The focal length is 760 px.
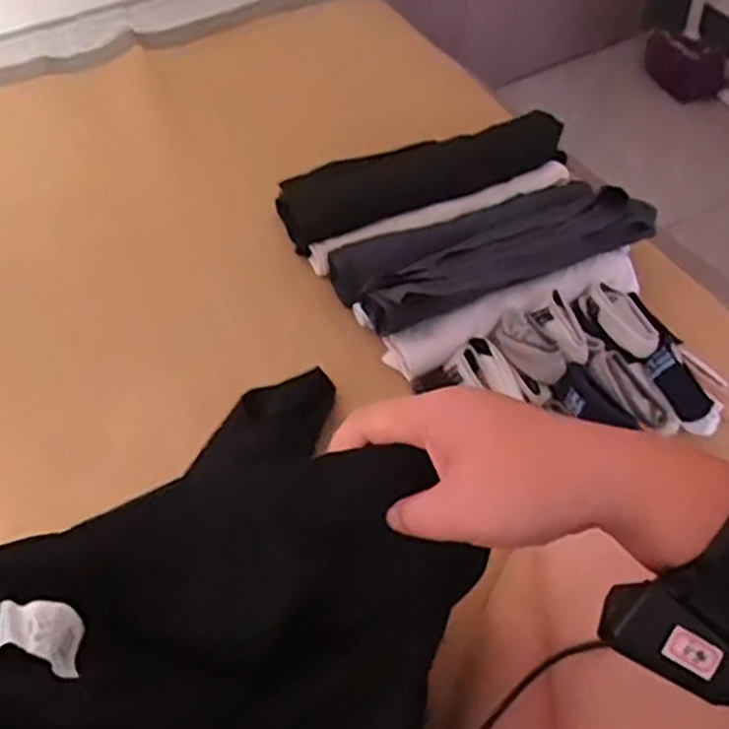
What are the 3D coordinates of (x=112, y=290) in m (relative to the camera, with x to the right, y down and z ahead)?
(-0.290, -0.086, 0.881)

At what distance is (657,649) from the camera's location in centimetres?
33.8

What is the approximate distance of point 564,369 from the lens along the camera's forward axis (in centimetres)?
74.0

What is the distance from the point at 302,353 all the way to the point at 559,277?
0.283 meters

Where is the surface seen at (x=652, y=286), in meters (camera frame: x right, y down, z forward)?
(0.343, -0.093, 0.910)

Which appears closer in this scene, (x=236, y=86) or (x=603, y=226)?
(x=603, y=226)

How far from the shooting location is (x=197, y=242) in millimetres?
901

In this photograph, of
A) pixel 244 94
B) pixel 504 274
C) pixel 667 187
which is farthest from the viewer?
pixel 667 187

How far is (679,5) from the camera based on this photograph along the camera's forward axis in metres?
1.629

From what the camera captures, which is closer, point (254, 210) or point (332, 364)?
point (332, 364)

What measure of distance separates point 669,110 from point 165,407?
1.243m

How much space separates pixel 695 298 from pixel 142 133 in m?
0.707

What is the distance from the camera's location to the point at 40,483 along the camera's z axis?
0.770 meters

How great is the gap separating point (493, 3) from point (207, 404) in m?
1.123

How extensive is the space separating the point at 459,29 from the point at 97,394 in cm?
111.3

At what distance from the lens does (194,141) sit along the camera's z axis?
971 mm

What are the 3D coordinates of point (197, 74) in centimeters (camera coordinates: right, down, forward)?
(-22.9, -39.7, 104.7)

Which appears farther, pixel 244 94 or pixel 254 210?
pixel 244 94

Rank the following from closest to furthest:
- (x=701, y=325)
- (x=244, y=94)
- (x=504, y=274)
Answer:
(x=504, y=274)
(x=701, y=325)
(x=244, y=94)

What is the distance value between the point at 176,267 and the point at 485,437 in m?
0.613

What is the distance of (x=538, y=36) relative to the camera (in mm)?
1629

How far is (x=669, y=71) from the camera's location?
167.4 centimetres

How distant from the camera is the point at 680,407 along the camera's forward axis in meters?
0.742
